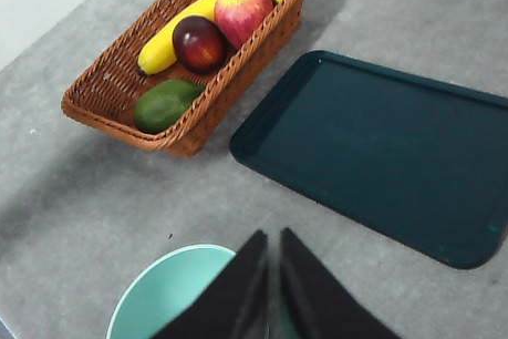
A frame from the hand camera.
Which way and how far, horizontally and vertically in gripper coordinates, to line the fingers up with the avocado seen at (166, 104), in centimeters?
10.6 centimeters left; 9.1 centimeters down.
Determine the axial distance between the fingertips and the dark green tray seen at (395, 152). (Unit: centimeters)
30.3 centimeters.
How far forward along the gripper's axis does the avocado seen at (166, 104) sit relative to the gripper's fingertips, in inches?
14.8 inches.
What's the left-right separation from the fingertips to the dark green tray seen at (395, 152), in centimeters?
11.1 centimeters right.
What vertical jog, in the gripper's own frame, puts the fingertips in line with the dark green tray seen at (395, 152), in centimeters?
11.1 centimeters down.
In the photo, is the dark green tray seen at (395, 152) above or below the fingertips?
Above.
